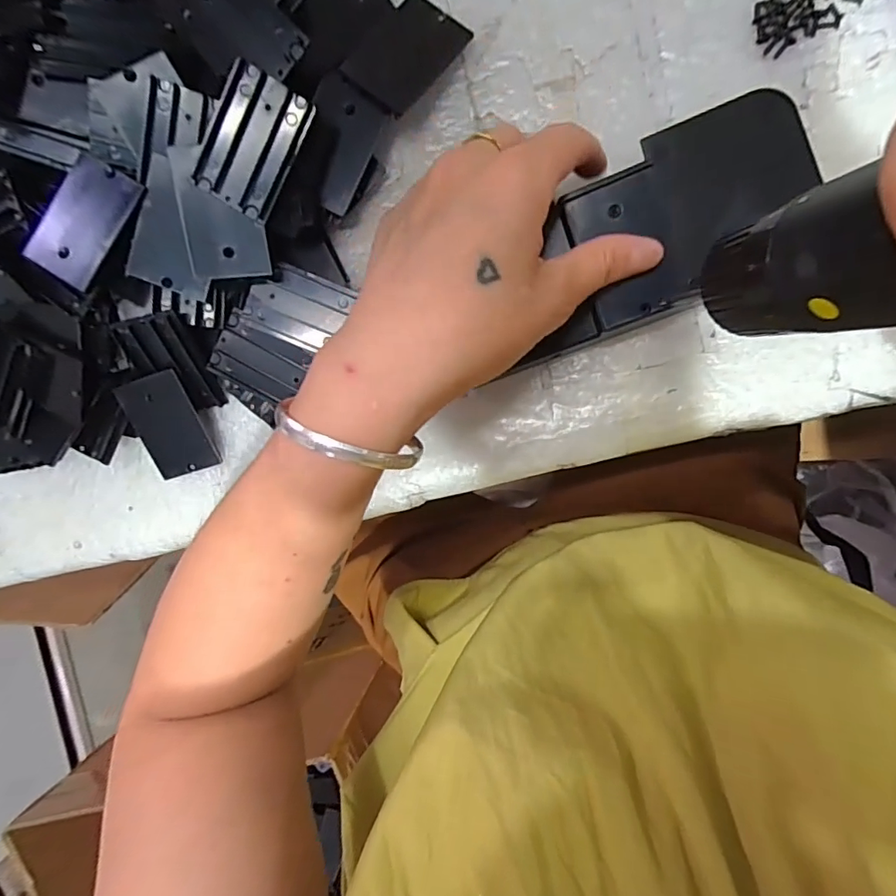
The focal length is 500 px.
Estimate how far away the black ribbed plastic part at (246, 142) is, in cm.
21.9
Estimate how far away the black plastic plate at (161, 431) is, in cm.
27.1
